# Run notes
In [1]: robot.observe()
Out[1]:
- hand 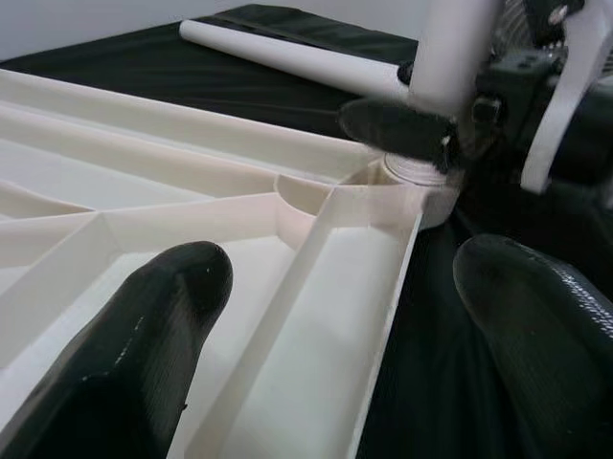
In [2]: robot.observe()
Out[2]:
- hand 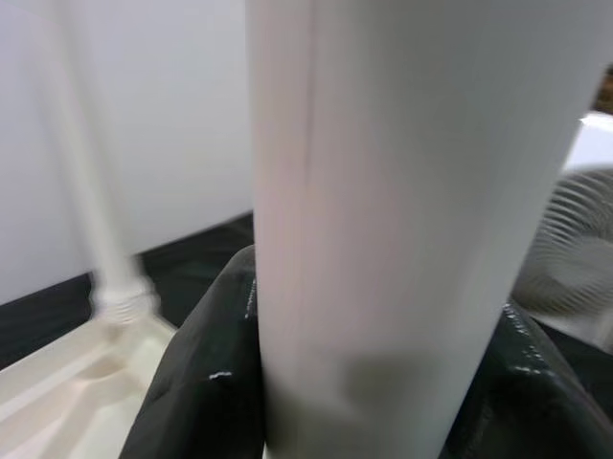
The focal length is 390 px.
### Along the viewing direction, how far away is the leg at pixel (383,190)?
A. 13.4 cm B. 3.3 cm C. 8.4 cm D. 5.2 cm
D.

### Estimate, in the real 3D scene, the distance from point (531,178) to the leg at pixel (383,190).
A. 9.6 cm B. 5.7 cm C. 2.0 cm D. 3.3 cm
C.

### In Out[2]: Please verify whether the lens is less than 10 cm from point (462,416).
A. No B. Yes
B.

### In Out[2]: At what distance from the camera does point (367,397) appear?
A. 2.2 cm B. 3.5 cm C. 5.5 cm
C.

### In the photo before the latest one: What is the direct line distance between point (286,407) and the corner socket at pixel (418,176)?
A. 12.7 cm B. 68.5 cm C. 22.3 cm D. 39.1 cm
A.

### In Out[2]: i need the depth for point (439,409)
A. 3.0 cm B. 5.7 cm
B.

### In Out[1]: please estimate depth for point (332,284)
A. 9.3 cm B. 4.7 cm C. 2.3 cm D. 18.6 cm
D.

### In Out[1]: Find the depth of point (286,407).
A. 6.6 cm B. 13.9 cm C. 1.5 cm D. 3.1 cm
B.

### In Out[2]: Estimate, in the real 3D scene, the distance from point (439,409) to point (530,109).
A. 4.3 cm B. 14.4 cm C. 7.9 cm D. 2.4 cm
A.

